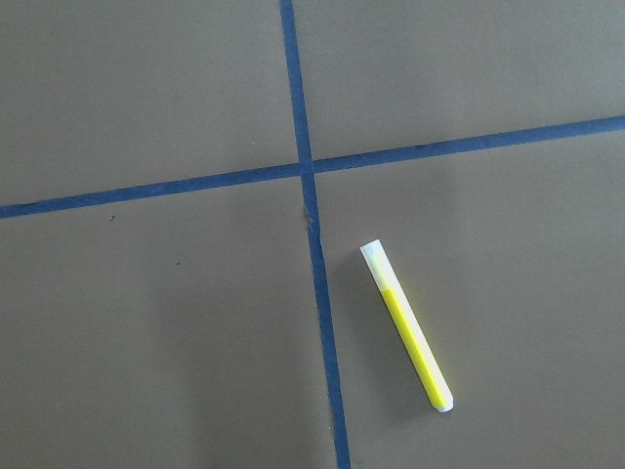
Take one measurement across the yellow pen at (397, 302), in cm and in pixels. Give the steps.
Physical size: about 13.3 cm
Edges: (370, 243), (447, 410)
Apparent size = sqrt((447 - 370)^2 + (410 - 243)^2) = 184 px
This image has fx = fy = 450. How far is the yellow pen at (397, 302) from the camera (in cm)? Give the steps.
Depth = focal length * physical size / apparent size = 450 * 13.3 / 184 = 32.5 cm
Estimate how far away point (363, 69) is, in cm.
34.9
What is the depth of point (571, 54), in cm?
33.7
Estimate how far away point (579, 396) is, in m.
0.33
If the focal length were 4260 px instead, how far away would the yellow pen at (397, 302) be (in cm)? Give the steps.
Depth = focal length * physical size / apparent size = 4260 * 13.3 / 184 = 307.9 cm
